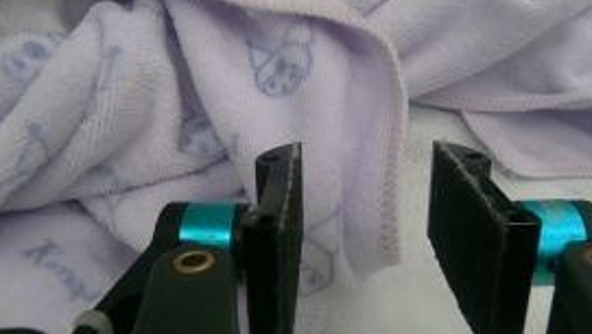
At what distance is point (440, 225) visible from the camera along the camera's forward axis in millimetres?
96

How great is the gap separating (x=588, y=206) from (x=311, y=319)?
3.78 inches

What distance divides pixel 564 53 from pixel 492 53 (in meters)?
0.03

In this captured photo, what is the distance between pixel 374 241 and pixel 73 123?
0.09 m

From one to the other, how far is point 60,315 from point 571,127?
0.20 meters

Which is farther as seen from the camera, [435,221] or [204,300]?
[435,221]

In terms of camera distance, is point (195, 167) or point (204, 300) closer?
point (204, 300)

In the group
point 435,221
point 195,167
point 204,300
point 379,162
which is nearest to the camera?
point 204,300

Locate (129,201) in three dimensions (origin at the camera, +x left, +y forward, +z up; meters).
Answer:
(0.056, 0.165, -0.012)

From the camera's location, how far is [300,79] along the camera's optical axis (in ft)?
0.41

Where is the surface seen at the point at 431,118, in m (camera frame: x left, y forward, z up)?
(-0.060, 0.208, 0.021)

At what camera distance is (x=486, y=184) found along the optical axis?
0.08m

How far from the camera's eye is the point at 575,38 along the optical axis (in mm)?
182

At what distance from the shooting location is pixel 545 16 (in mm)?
174

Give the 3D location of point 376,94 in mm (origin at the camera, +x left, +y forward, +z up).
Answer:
(-22, 125, 19)

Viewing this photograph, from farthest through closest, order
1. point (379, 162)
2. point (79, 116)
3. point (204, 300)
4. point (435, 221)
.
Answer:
point (79, 116), point (379, 162), point (435, 221), point (204, 300)

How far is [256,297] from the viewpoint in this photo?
0.07m

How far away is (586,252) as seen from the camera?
68 millimetres

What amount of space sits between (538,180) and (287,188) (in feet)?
0.48

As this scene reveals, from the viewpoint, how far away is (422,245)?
0.17 metres

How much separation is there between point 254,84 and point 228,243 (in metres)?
0.07

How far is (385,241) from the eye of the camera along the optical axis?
0.403ft

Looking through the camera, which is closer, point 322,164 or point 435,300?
point 322,164
